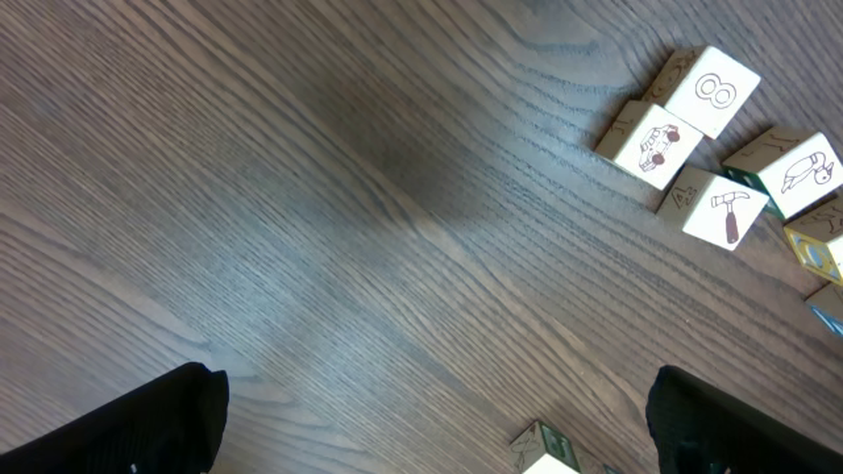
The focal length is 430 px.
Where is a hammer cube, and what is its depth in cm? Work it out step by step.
Position in the image: (713, 206)
Edge pixels: (698, 238), (724, 178)
Size in pixels = √((724 − 698)² + (238 − 178)²) = 65 px
Physical size ≈ 3.0 cm
Distance from the camera = focal length × physical size / size in pixels = 430 × 3.0 / 65 = 19.8 cm
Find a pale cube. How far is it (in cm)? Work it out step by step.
Position in the image: (704, 86)
Edge pixels: (666, 65), (737, 110)
Size in pixels = √((737 − 666)² + (110 − 65)²) = 84 px
Physical size ≈ 3.8 cm
Distance from the camera = focal length × physical size / size in pixels = 430 × 3.8 / 84 = 19.5 cm
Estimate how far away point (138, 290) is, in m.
0.267
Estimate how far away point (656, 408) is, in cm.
9.2
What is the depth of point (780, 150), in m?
0.202
